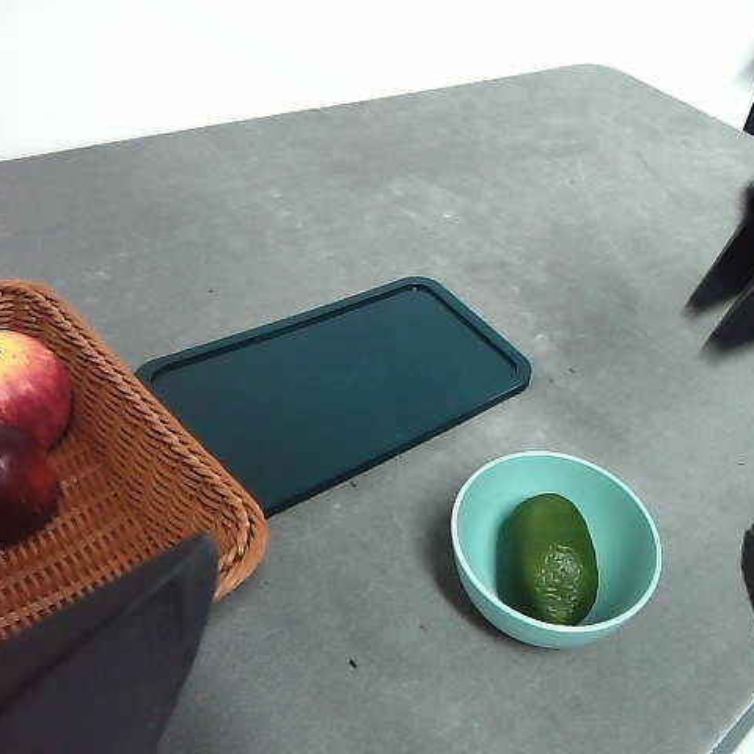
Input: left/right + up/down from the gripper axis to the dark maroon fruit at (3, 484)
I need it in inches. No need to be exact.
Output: Shift 10in to the left and 4in down.
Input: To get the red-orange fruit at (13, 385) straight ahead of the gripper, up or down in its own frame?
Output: Move the gripper down.
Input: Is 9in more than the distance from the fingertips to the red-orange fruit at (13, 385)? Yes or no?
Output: no
